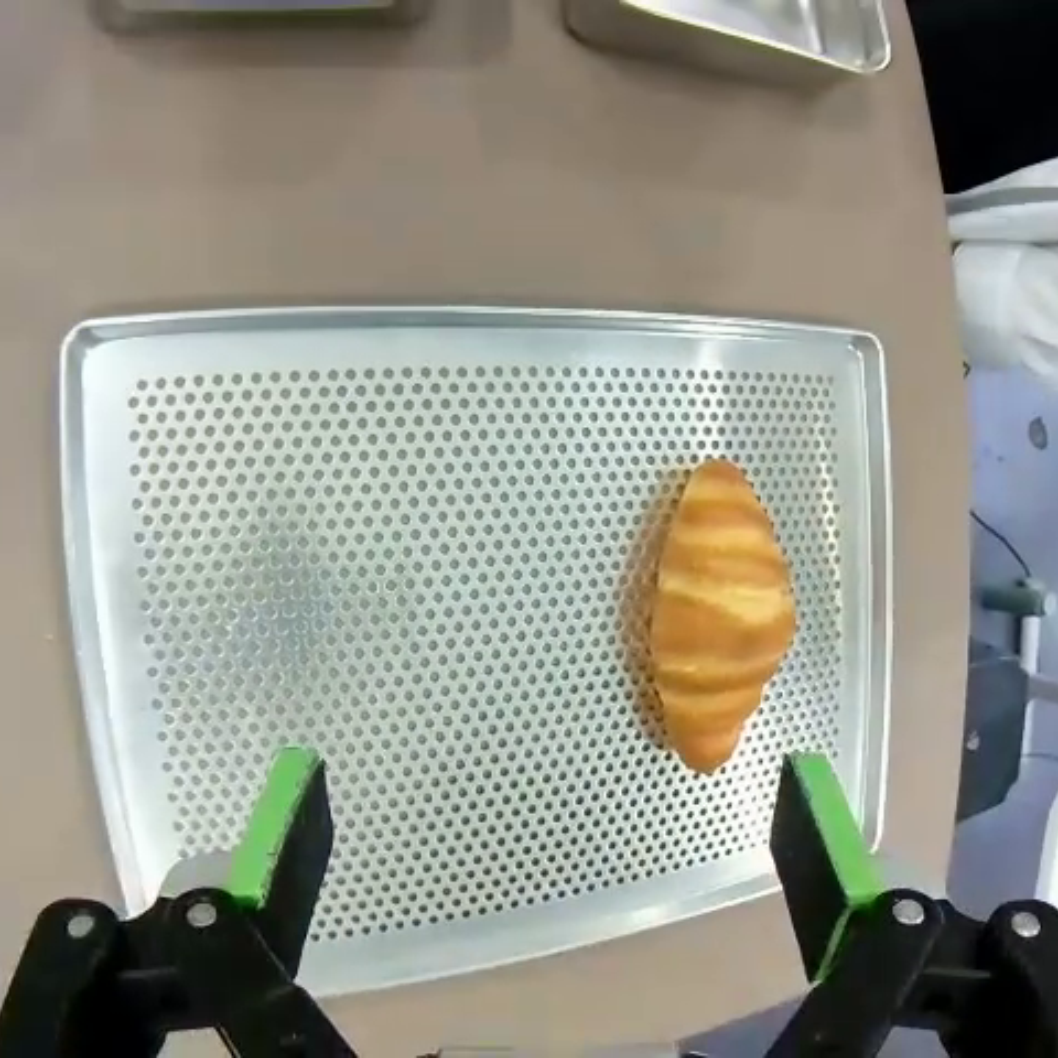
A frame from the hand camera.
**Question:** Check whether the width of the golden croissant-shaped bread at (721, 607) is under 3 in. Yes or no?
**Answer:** yes

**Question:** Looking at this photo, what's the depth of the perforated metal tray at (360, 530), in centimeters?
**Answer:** 33.3 cm

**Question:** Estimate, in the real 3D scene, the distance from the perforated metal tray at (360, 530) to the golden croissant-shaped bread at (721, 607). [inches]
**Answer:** 6.2 in

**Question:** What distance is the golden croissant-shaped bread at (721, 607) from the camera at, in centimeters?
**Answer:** 34.1 cm

